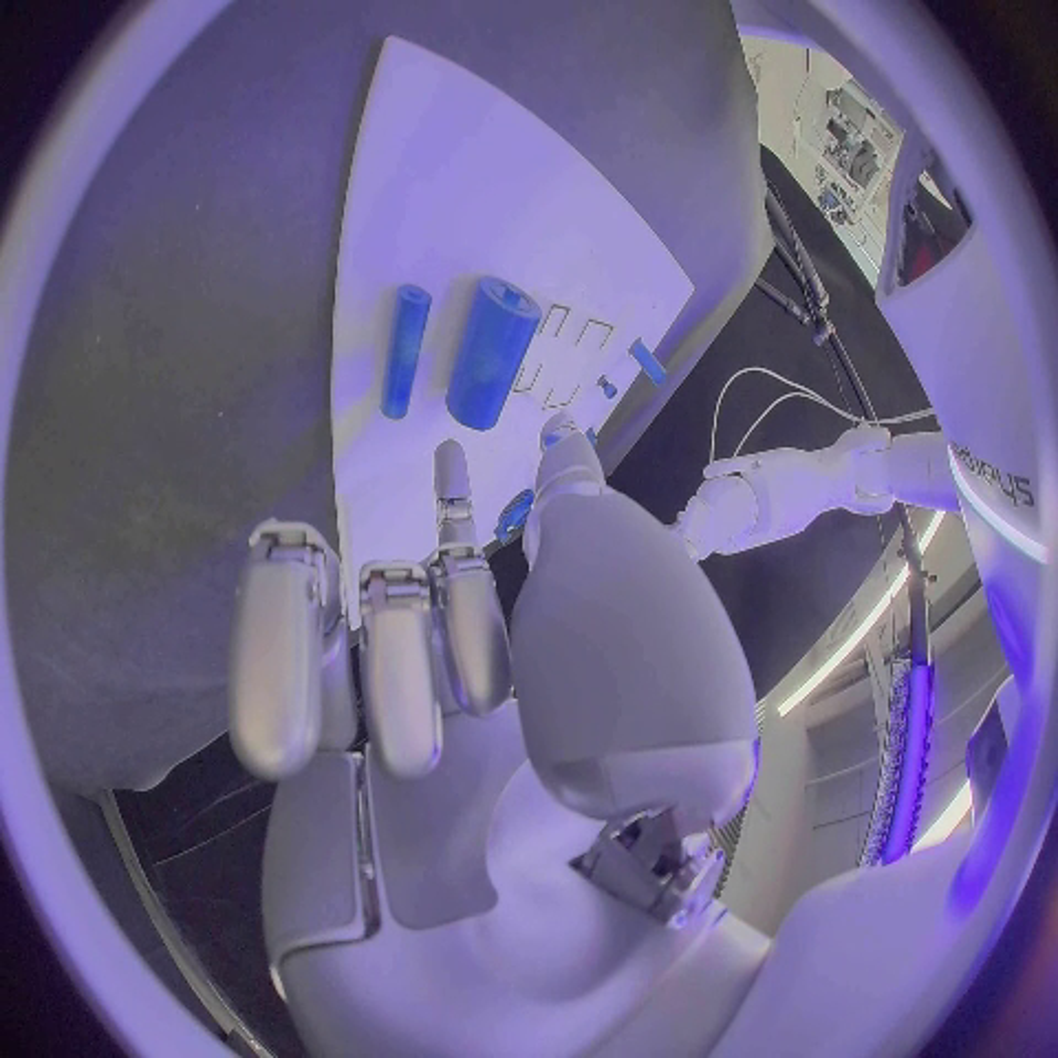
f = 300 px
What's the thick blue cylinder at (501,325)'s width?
3 cm.
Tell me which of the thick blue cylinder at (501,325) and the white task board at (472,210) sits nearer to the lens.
The white task board.
